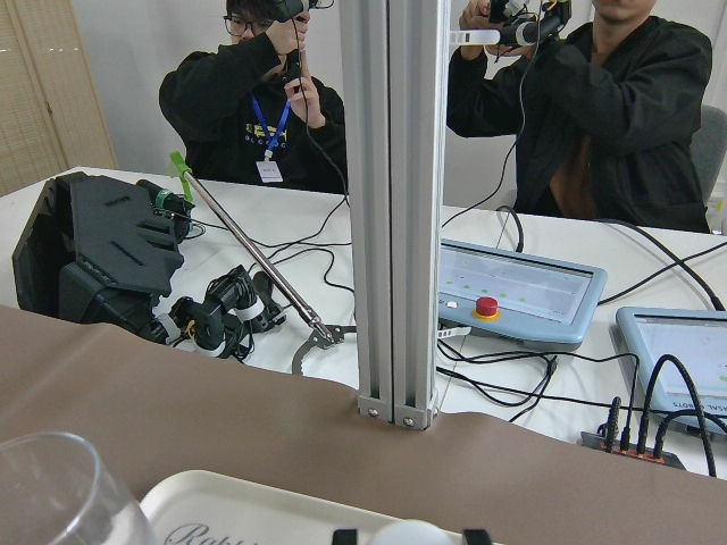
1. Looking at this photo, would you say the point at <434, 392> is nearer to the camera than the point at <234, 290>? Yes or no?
yes
